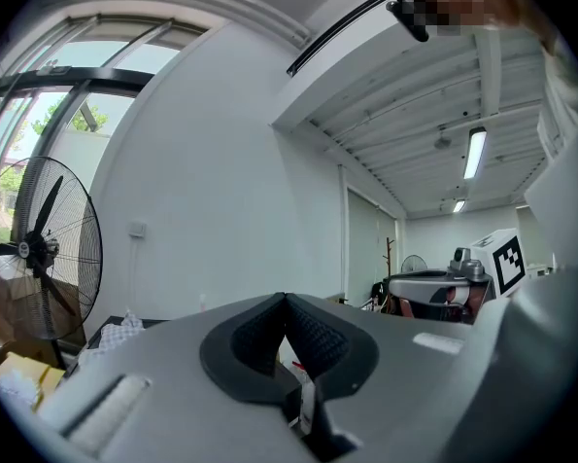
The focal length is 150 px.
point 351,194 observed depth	2376 mm.
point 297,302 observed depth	97 mm.
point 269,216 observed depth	1119 mm.
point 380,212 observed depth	3320 mm.
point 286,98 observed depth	1033 mm.
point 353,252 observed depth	2209 mm.
